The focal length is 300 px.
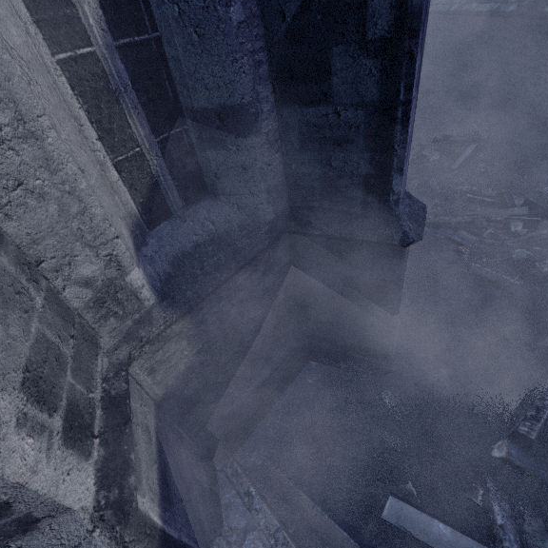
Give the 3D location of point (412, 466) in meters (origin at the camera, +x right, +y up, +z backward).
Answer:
(1.41, -1.96, -3.18)

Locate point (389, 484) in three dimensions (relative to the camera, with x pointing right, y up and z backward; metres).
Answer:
(1.17, -2.13, -3.17)

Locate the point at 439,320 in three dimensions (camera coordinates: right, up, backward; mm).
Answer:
(2521, -699, -4705)

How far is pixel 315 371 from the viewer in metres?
4.24

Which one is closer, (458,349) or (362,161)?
(362,161)

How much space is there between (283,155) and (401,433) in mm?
3340

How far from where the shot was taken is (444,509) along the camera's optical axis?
2.87 meters

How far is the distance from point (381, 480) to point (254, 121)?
363 cm

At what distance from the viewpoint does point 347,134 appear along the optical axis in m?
2.56

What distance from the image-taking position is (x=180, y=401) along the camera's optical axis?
312 centimetres

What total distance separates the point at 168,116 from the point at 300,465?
12.2 feet

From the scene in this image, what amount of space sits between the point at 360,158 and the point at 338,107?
0.47 meters

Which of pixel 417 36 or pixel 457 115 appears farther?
pixel 457 115

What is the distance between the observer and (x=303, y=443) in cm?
370

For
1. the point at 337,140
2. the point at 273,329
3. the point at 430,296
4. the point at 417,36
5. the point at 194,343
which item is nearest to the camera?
the point at 417,36

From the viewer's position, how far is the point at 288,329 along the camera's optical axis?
435cm

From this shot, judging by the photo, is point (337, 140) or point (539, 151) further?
point (539, 151)

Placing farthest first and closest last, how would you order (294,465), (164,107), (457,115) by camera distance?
(457,115), (294,465), (164,107)

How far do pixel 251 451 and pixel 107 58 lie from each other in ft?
13.9

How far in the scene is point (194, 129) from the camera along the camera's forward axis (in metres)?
2.58

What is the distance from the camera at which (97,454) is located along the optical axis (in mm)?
1705

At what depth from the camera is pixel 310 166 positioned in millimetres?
2891

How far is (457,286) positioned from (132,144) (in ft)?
16.8
